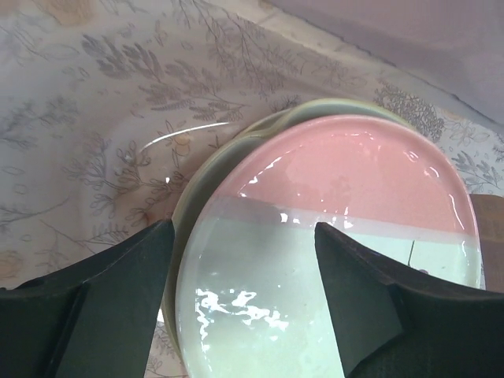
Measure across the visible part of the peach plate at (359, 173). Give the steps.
Real span: about 19.3 cm
Edges: (180, 341), (449, 164)
Span in pixels = sqrt((449 - 180)^2 + (341 - 164)^2) = 322 px
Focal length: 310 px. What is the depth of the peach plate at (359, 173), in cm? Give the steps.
Distance from the camera = focal length * real span / span in pixels = 310 * 19.3 / 322 = 18.6 cm
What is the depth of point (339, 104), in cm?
18.6
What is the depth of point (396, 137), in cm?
18.3
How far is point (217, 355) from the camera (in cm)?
16.5
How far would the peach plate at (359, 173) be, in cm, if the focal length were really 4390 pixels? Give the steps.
Distance from the camera = focal length * real span / span in pixels = 4390 * 19.3 / 322 = 263.1 cm
